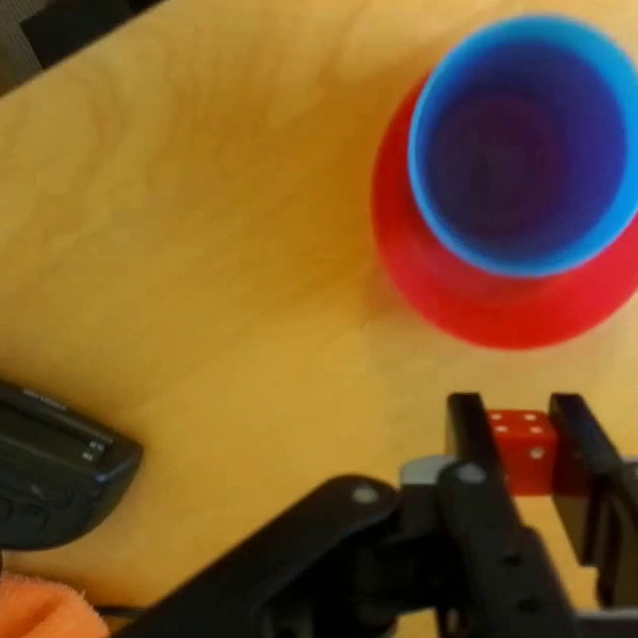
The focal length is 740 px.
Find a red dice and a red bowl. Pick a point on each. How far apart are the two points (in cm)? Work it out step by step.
Red dice: at (523, 428), depth ≈ 15.5 cm
Red bowl: at (505, 312), depth ≈ 29.9 cm
Gap across the image ≈ 4.1 cm
Depth gap = 29.9 − 15.5 = 14.4 cm
Total distance = √(gap across the image² + depth gap²) = √(4.1² + 14.4²) = 15.0 cm
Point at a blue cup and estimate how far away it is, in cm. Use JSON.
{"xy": [532, 133], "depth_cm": 32.0}
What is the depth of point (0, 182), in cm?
33.1
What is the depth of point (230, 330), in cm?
34.9
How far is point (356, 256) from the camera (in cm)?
34.1
